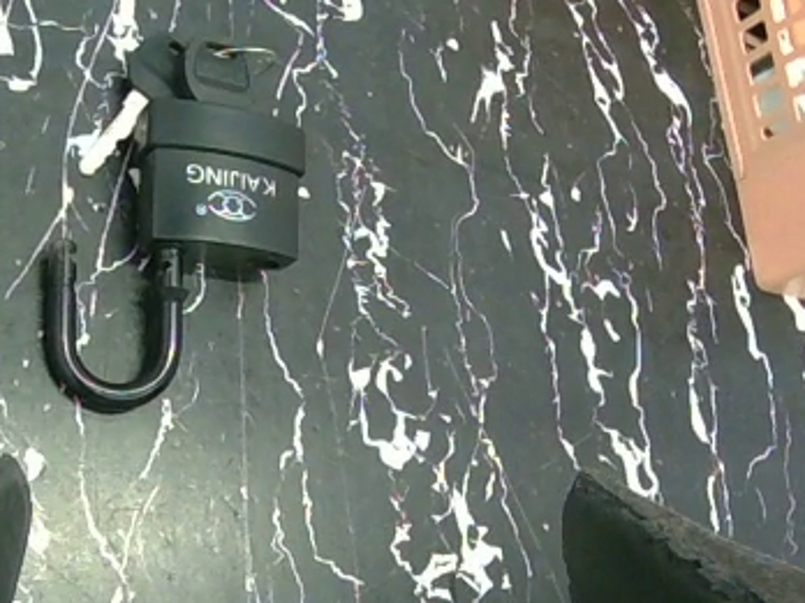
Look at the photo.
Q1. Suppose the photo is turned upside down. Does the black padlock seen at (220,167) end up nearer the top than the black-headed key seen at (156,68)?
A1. Yes.

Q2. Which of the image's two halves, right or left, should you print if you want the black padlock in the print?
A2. Left.

